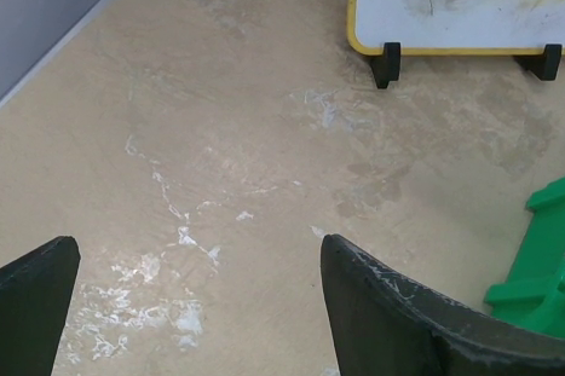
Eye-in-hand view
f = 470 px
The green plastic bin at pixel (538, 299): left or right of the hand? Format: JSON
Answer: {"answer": "right"}
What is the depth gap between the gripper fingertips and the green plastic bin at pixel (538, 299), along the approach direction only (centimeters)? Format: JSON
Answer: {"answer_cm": 5.7}
